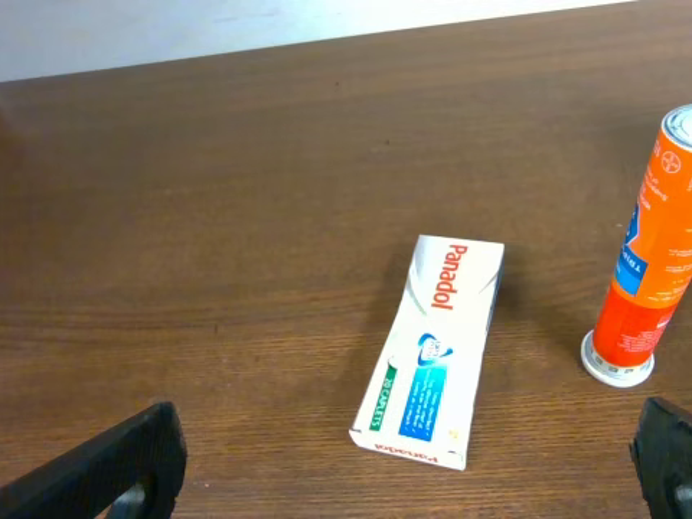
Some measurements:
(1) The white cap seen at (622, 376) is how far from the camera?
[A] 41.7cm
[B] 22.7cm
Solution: B
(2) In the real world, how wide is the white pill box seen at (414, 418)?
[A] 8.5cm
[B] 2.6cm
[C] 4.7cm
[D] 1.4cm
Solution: C
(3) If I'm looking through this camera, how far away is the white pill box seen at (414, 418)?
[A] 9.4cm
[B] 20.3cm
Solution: B
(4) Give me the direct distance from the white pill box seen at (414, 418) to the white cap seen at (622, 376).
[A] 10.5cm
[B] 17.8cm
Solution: A
